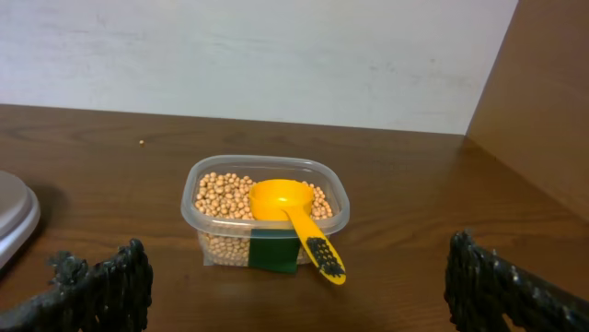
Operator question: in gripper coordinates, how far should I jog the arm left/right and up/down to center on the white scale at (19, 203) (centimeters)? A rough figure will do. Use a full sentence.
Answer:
Aligning the claw with the white scale at (19, 203) in the gripper's own frame takes 27cm left and 8cm down.
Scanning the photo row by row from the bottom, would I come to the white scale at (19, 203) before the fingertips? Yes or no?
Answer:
No.
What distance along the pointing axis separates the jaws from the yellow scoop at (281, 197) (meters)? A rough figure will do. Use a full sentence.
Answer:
The forward offset of the yellow scoop at (281, 197) from the gripper's fingertips along the gripper's axis is 0.19m.
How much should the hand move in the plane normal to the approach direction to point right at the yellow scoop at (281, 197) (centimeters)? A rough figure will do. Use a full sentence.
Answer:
In the gripper frame, pointing the fingers straight at the yellow scoop at (281, 197) calls for a shift of 1cm left and 9cm down.
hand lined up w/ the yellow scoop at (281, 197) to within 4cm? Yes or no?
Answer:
no
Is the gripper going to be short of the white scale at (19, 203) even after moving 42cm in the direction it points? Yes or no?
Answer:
no
